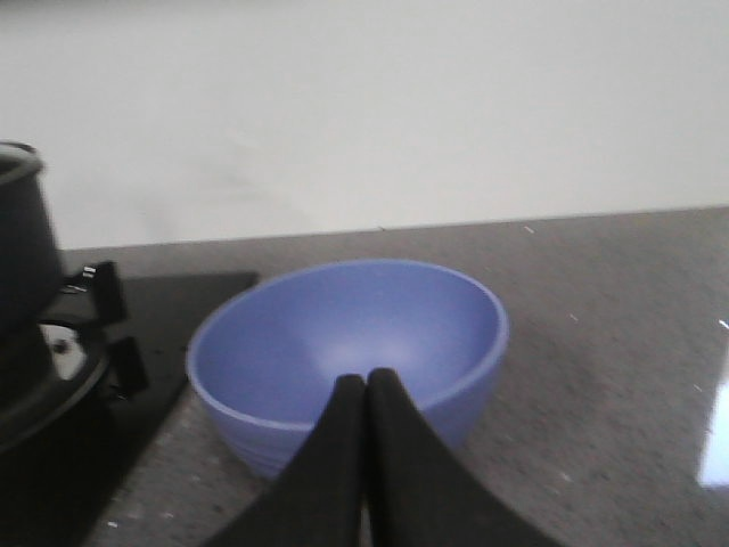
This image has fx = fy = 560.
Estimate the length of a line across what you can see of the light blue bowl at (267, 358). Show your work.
Actual size ≈ 13.6 cm
Edge pixels: (193, 388), (507, 336)
Size in pixels = √((507 − 193)² + (388 − 336)²) = 318 px
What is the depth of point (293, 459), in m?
0.081
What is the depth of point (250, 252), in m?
0.567
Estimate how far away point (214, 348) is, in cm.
29.9
